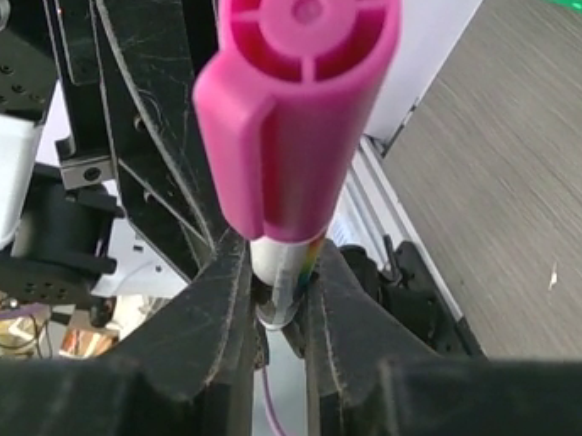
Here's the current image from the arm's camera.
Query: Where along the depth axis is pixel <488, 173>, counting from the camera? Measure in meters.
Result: 0.657 meters
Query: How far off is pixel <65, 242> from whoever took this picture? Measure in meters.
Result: 0.499 meters
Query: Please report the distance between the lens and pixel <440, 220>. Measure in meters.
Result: 0.707 meters
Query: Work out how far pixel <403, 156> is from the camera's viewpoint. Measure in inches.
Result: 31.4 inches
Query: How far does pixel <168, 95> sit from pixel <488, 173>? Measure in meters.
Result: 0.534 meters
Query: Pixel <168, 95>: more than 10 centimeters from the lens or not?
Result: yes
